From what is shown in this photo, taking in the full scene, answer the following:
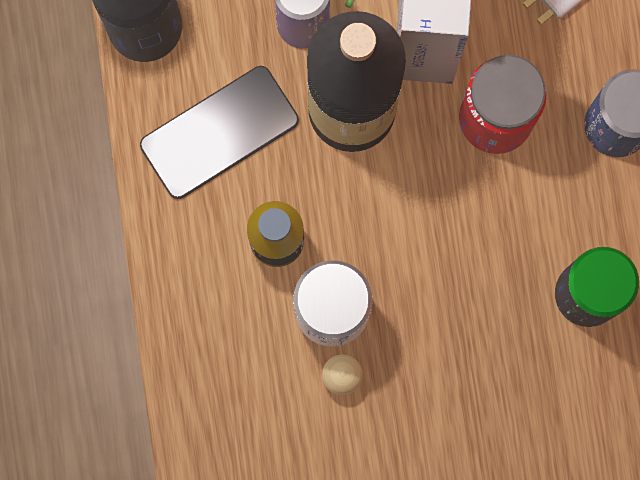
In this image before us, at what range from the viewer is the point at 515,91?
6.276ft

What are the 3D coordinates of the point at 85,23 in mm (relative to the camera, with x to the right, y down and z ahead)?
(-311, -287, 2720)

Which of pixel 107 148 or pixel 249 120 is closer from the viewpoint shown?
pixel 249 120

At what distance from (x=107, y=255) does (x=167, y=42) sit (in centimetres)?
71.0

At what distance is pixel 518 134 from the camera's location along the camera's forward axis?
6.374ft

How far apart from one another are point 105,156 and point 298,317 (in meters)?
0.841

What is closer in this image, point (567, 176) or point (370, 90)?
point (370, 90)

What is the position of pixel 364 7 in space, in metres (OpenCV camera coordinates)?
(0.045, -0.234, 2.066)

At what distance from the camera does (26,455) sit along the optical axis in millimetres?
2649

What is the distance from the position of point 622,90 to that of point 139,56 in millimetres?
477

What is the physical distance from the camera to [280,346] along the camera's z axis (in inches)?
79.65

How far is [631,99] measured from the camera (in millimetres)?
1930

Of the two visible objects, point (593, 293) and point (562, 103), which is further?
point (562, 103)

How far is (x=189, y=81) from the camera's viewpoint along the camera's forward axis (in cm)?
205.6

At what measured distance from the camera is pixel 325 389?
6.620 ft

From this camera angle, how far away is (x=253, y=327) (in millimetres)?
2025

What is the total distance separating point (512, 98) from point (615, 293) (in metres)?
0.205
